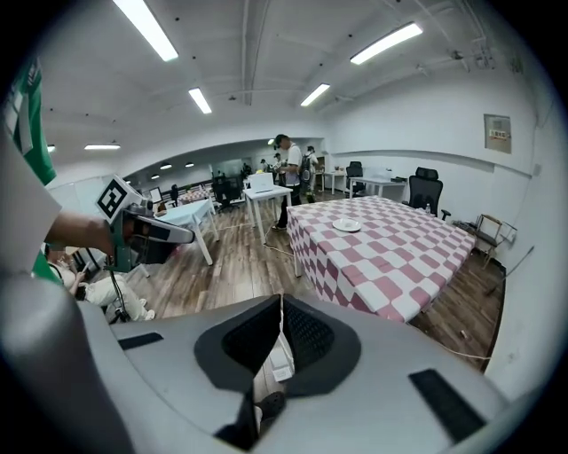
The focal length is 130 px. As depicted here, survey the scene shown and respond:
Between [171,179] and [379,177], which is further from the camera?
[171,179]

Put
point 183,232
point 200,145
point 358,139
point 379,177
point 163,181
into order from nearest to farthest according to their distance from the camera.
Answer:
point 183,232, point 379,177, point 358,139, point 200,145, point 163,181

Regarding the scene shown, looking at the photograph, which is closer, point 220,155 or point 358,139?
point 358,139

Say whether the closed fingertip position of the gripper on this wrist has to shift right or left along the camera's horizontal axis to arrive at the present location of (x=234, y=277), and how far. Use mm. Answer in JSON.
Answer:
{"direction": "left", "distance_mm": 541}

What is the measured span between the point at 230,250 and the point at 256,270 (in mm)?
700

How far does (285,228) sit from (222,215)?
223.1cm

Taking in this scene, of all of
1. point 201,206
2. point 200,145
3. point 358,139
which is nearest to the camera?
point 201,206

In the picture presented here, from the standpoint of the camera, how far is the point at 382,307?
0.895 ft

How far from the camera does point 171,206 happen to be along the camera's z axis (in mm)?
3539

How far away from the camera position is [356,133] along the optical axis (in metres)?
3.029

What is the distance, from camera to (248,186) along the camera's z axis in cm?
505.0

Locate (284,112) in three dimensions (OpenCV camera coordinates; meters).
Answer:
(0.074, -4.020, 3.664)

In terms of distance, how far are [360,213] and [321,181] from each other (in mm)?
4904

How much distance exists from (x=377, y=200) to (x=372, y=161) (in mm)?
2807

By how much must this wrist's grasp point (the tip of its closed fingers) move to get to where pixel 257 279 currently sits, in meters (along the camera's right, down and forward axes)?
(-0.261, 0.482, 1.310)

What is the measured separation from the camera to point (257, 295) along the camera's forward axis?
48.11 inches

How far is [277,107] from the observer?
3.555 meters

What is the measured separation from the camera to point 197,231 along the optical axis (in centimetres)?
148.9

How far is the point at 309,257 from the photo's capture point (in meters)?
0.745

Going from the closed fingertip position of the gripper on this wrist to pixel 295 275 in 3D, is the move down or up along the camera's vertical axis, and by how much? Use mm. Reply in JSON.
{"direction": "down", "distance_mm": 431}

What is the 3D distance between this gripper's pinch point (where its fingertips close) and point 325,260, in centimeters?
47.4

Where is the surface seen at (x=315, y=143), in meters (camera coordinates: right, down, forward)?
(1.366, -3.619, 4.870)

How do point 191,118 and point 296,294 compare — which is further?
point 191,118

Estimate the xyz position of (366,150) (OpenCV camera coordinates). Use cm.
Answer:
(226.0, -216.0, 292.3)

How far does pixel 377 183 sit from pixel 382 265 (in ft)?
8.656

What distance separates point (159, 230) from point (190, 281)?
168.5 cm

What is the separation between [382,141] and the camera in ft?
7.801
